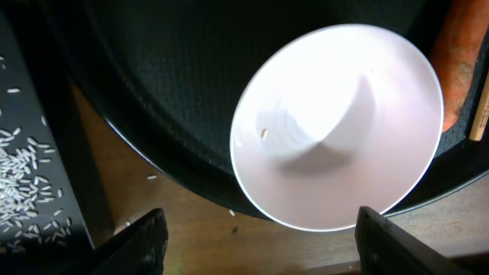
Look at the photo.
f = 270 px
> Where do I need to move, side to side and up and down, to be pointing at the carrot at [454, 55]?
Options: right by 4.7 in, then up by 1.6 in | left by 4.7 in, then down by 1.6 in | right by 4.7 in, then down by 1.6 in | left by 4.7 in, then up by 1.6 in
right by 4.7 in, then up by 1.6 in
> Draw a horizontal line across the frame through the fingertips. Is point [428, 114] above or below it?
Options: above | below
above
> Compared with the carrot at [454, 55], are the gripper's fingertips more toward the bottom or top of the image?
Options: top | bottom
bottom
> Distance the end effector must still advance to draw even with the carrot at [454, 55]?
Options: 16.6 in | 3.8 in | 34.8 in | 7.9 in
3.8 in
